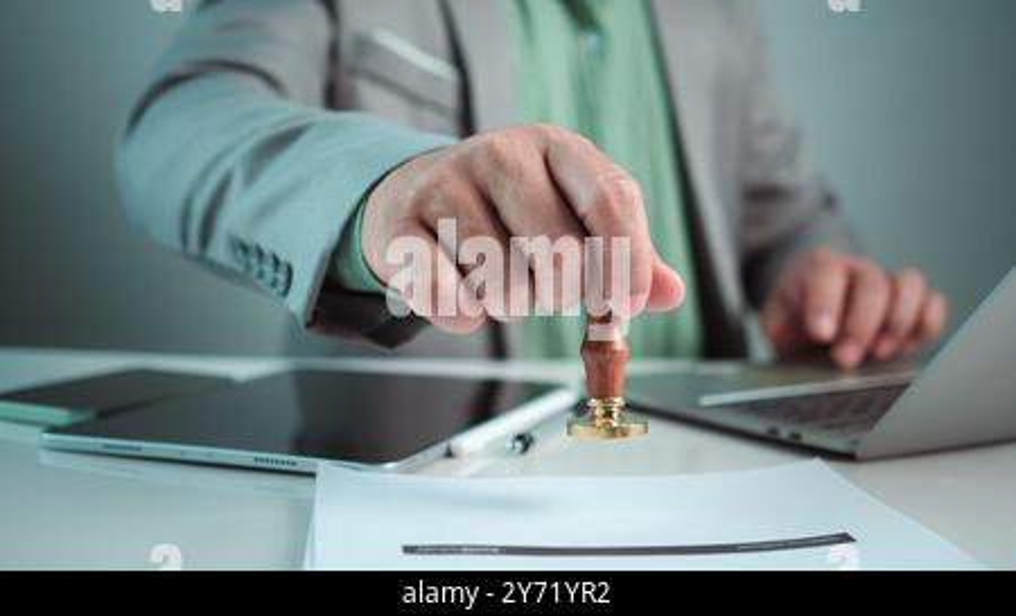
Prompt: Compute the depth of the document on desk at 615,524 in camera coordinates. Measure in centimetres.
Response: 52.0

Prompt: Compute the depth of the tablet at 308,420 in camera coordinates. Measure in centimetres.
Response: 63.6

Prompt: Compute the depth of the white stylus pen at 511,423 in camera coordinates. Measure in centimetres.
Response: 64.5

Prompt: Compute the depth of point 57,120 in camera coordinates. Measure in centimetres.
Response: 84.9

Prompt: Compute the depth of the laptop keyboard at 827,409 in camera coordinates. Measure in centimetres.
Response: 66.6

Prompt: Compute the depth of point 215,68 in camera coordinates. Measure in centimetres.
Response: 85.4

